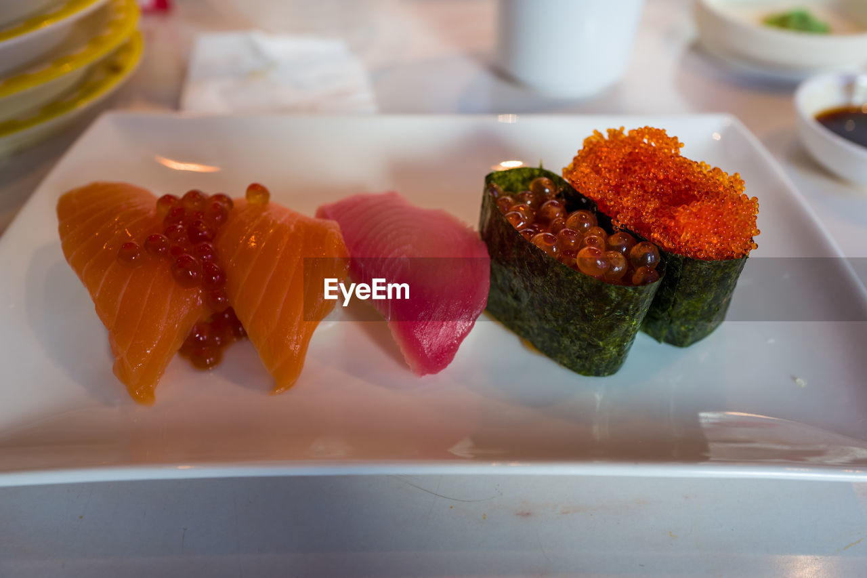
Report the depth value at the paper napkin.
about 0.37 meters
Report the depth value at the salmon sashimi slice at 123,286.
about 0.23 meters
Report the depth value at the green garnish.
about 0.40 meters
Report the depth value at the pink tuna slice at 418,265.
about 0.25 meters
